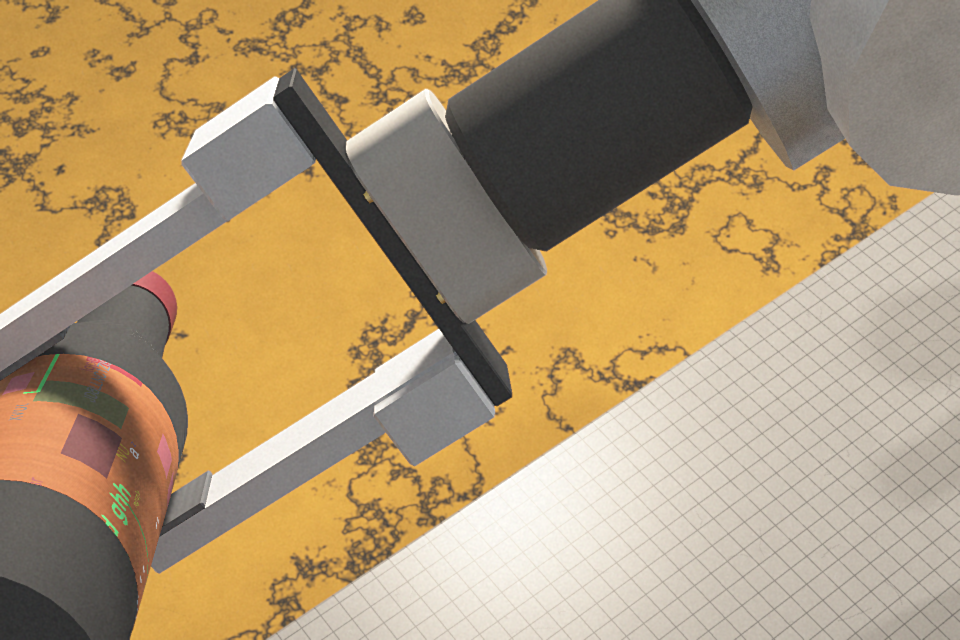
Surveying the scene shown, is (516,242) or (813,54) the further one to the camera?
(516,242)

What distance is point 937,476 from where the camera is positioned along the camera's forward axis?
85.3 cm

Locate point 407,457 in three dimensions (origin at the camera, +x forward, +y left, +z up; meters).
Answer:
(0.420, 0.020, -0.038)

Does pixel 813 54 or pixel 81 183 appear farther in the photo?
pixel 81 183

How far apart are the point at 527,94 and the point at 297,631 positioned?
0.481m

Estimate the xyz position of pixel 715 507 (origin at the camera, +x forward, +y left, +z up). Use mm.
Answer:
(842, -130, -104)

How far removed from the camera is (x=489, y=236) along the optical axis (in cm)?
40.1

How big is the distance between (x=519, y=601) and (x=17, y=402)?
45.9cm

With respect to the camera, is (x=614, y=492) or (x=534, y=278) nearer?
(x=534, y=278)

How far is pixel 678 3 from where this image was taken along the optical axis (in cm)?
37.6

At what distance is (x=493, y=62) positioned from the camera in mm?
2017

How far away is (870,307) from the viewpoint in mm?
925

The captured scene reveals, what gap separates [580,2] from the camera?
208.7cm

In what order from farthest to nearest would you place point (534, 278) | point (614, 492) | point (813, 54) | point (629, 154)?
point (614, 492) > point (534, 278) > point (629, 154) > point (813, 54)

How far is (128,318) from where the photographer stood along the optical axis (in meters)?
0.488

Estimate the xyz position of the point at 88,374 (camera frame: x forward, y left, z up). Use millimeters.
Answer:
(410, 105, -15)

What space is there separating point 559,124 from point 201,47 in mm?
1732

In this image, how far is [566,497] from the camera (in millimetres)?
846

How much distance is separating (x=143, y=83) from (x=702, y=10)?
1723 millimetres

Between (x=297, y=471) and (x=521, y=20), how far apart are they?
1.704 m

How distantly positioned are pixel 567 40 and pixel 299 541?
4.113 feet

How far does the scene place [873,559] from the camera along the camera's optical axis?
82.2 cm

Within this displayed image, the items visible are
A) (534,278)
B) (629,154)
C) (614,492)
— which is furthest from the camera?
(614,492)
